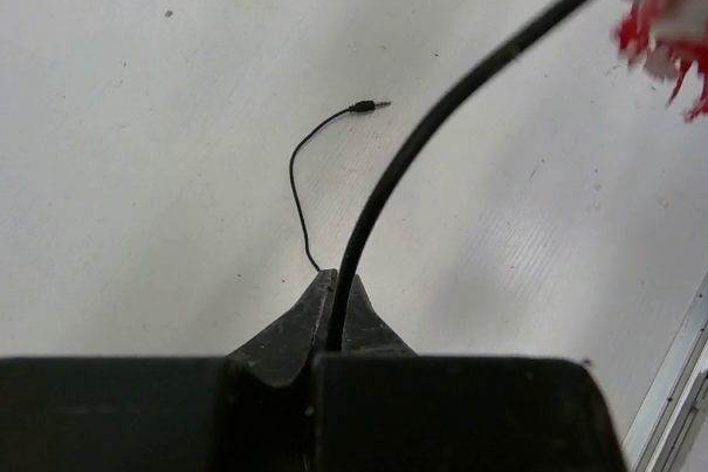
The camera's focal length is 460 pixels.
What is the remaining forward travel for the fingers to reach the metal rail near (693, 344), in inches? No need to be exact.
About 3 inches, forward only.

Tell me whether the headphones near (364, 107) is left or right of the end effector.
right

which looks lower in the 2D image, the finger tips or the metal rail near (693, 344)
In the 2D image, the metal rail near (693, 344) appears lower than the finger tips.

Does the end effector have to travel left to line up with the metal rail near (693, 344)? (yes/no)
no

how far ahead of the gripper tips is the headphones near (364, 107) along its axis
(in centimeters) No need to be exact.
Approximately 23 centimeters.

